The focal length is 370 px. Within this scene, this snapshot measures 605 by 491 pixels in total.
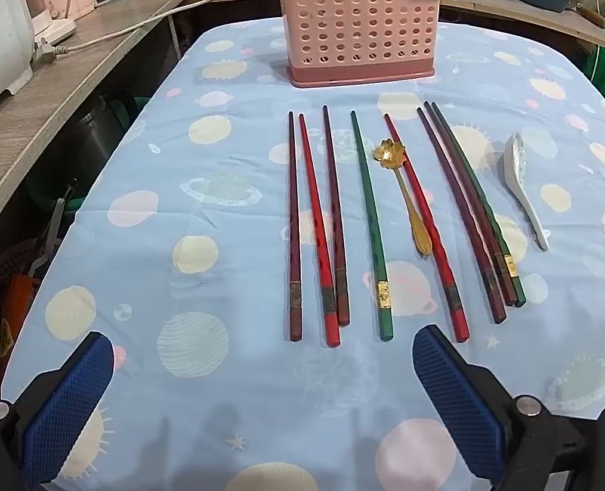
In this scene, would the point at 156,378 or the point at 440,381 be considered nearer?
the point at 440,381

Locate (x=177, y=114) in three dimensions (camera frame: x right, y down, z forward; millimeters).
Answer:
(-139, -149, 378)

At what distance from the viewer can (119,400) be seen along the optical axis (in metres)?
0.197

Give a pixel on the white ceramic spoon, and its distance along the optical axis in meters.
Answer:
(514, 167), 0.281 meters

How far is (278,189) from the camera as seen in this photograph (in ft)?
0.987

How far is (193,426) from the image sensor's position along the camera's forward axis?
190 millimetres

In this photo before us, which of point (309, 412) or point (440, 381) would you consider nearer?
point (440, 381)

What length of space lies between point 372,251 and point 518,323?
119 millimetres

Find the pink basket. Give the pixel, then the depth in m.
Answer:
(358, 19), 0.338 m

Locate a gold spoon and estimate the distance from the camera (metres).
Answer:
[409, 201], 0.288 metres

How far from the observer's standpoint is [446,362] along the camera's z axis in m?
0.093

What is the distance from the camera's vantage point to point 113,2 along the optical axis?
0.555 m

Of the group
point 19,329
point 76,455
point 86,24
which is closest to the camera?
point 76,455

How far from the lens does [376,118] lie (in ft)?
1.164

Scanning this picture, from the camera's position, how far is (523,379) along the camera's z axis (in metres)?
0.195

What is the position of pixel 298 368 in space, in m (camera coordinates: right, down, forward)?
(-0.002, 0.074, 0.213)

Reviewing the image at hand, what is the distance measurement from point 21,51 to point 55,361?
379 millimetres

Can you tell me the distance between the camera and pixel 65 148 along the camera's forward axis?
502 millimetres

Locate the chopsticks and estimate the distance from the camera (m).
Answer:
[373,218], 0.274 m

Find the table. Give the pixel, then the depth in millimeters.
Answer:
(200,433), 188 millimeters

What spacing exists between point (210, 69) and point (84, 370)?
1.498 ft

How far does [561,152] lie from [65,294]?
1.620ft
